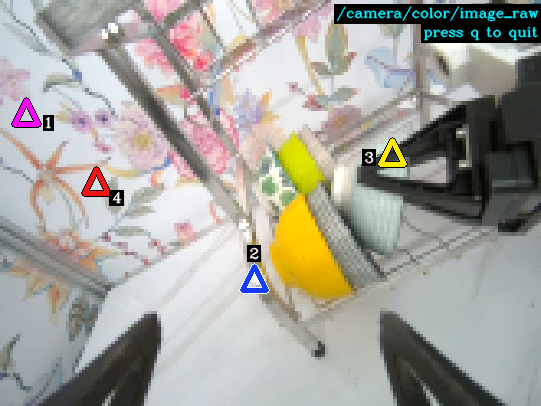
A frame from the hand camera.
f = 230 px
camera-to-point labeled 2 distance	207 mm
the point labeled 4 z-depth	483 mm
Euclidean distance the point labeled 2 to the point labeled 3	151 mm
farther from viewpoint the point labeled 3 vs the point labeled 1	the point labeled 1
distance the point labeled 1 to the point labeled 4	150 mm
